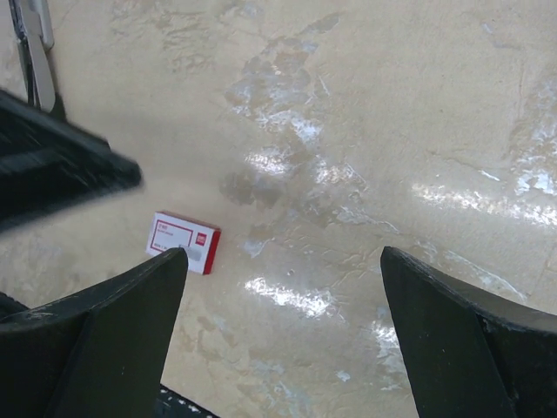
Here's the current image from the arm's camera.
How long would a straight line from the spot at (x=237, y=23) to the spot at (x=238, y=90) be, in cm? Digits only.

6.5

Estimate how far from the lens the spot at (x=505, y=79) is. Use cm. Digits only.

21.7

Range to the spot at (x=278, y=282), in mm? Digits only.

267

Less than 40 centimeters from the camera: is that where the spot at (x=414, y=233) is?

Yes.

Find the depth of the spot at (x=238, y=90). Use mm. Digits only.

302

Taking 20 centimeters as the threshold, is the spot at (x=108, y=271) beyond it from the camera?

Yes.

